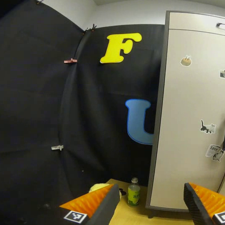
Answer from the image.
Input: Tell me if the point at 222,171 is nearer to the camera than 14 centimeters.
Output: no
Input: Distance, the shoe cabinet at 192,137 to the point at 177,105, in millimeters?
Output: Around 128 millimeters.
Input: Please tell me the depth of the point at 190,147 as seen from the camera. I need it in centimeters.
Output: Its depth is about 35.6 centimeters.
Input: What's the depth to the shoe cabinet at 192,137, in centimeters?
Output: 35.3 centimeters, roughly.
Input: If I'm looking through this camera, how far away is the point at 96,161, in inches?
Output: Its depth is about 37.0 inches.
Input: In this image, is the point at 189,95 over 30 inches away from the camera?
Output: no
